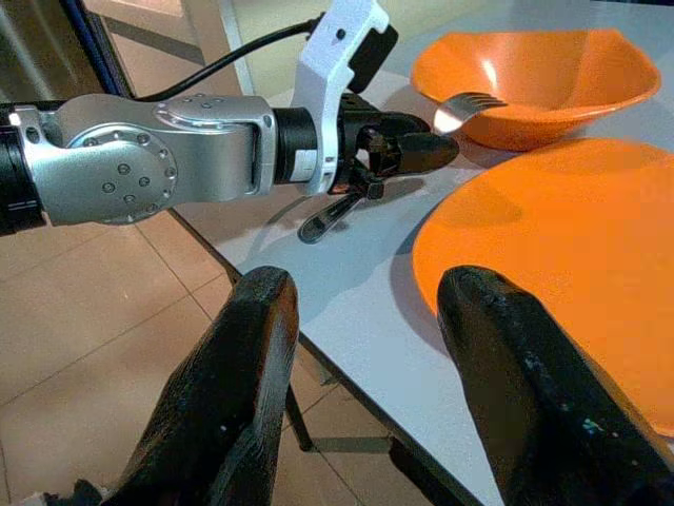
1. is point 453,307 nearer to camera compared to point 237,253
Yes.
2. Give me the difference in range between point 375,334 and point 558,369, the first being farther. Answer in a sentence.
The depth gap between point 558,369 and the farther point 375,334 is 6.6 in.
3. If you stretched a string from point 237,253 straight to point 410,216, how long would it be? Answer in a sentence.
The Euclidean distance from point 237,253 to point 410,216 measures 4.8 in.
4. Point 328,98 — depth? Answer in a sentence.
The camera sees point 328,98 at a depth of 9.2 in.
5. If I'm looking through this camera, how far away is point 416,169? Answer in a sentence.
The depth of point 416,169 is 11.2 in.
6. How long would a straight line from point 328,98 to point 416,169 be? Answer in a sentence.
The distance of point 328,98 from point 416,169 is about 3.3 in.
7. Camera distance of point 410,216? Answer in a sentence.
Looking through the camera, point 410,216 is about 11.8 in away.
